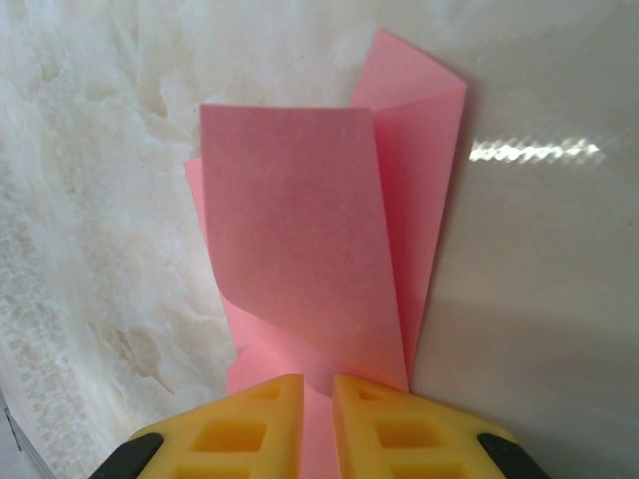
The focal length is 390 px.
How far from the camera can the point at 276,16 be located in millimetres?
74

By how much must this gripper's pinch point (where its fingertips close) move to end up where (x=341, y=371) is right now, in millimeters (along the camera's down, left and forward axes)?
(-8, -4, -9)

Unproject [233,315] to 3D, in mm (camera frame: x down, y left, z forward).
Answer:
(20, 24, 106)

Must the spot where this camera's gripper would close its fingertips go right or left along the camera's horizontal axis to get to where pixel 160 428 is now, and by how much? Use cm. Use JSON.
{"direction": "left", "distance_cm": 2.8}

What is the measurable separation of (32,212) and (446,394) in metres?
0.230

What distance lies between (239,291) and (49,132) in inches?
5.39

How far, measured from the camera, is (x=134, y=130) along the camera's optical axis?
11.8cm

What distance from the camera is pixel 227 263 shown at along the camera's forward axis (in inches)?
3.15

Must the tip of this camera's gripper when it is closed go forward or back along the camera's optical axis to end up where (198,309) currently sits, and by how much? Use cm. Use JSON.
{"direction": "forward", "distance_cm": 3.0}

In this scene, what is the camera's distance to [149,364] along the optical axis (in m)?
0.164

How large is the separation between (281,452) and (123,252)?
0.116 metres

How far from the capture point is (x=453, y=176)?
0.202 ft

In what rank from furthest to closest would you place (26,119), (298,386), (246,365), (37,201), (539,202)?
(37,201), (26,119), (246,365), (298,386), (539,202)

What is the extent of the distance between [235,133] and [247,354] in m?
0.064

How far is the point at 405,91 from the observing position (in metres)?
0.062

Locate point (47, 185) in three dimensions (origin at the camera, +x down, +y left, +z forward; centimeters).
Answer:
(-2.8, 12.8, 18.3)

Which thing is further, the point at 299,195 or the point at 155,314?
the point at 155,314

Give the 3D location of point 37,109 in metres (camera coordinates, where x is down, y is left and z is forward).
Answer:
(-0.057, 0.119, 0.163)

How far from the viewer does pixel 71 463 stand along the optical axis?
1.155ft

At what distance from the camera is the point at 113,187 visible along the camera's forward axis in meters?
0.138

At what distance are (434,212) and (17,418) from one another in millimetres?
660

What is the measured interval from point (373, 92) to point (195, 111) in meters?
0.051

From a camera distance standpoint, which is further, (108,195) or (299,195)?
(108,195)

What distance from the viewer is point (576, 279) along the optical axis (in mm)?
55

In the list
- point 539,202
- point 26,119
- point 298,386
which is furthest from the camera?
point 26,119

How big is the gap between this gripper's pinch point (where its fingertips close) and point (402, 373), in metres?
0.024
